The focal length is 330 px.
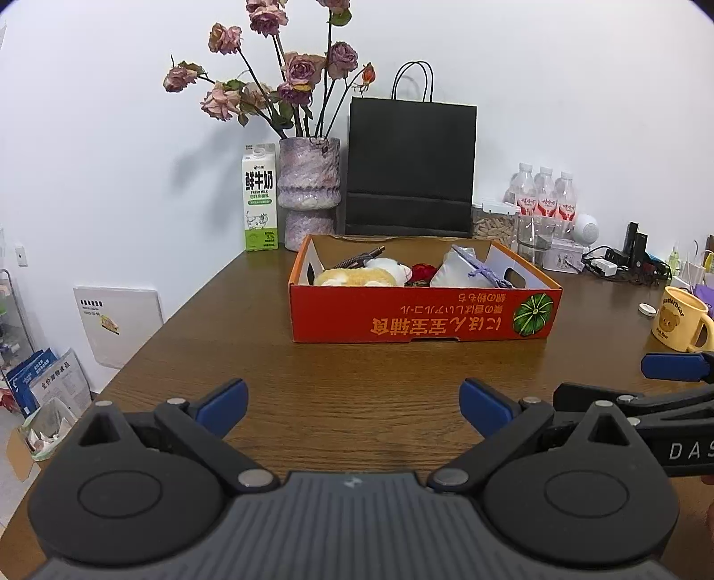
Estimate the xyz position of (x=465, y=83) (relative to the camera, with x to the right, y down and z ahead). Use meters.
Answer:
(0.257, -0.499, 0.623)

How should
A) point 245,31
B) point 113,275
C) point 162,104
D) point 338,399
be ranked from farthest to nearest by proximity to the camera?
1. point 113,275
2. point 162,104
3. point 245,31
4. point 338,399

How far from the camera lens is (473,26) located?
21.83 inches

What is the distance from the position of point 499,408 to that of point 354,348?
0.878 feet

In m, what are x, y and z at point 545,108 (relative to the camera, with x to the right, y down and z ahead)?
(0.470, -0.468, 0.624)

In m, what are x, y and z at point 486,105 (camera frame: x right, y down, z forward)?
(0.310, -0.453, 0.642)

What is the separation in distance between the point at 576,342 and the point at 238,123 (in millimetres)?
820

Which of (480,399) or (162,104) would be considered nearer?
(480,399)

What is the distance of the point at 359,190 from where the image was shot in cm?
64.2

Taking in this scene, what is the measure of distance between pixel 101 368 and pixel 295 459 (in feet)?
4.236

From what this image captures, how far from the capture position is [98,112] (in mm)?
661

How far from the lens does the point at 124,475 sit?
49 mm

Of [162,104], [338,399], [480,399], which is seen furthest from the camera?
[162,104]

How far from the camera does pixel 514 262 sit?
481mm

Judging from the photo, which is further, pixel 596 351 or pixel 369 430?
pixel 596 351

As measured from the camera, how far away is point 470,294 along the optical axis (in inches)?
13.79

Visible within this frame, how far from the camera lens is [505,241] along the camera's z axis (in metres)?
0.667

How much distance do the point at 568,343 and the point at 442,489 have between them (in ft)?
1.368

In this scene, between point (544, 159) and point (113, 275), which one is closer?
point (544, 159)

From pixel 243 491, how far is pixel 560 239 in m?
0.820

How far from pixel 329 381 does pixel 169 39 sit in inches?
37.45

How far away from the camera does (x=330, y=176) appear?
2.096ft

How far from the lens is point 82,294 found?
906 millimetres
